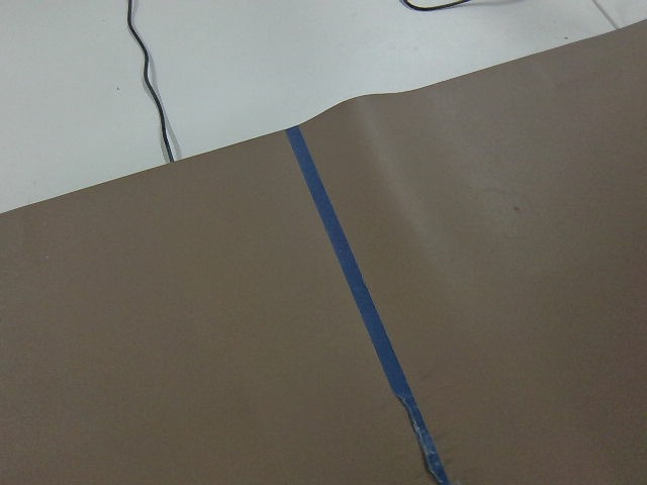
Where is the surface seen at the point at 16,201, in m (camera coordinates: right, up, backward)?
(-0.282, 0.040, -0.431)

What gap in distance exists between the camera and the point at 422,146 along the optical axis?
0.339 m

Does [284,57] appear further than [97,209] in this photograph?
Yes

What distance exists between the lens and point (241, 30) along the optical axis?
1.712 feet

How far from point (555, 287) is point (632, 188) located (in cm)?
9.9

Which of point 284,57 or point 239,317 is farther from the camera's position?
point 284,57

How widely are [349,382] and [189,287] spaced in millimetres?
116

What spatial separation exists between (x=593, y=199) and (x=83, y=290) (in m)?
0.343

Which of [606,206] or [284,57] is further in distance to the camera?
[284,57]

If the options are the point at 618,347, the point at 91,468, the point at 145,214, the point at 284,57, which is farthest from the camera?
the point at 284,57

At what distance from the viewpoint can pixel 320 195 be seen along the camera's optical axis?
323mm

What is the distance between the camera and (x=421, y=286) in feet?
0.974

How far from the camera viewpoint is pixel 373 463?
257mm

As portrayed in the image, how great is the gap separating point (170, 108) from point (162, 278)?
0.244 metres

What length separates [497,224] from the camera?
31.4 centimetres

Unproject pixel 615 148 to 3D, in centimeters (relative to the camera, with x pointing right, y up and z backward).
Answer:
(21.0, 7.0, -33.8)

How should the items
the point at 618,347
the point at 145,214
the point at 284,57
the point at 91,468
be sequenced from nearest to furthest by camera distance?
the point at 91,468 → the point at 618,347 → the point at 145,214 → the point at 284,57

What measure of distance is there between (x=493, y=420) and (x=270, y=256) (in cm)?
16.5

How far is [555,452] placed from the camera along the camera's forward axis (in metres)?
0.258

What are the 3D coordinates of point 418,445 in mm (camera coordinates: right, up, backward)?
(52, -111, -261)

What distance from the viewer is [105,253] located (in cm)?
30.7

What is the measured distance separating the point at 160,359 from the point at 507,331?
21.0 centimetres

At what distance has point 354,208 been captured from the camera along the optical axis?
31.9 centimetres
